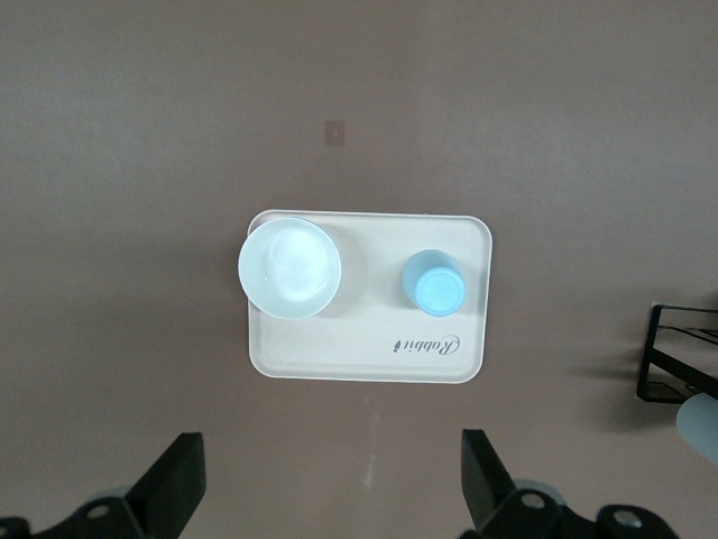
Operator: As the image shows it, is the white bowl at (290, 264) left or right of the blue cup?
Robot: left
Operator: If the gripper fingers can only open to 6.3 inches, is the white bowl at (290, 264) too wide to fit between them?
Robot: nope
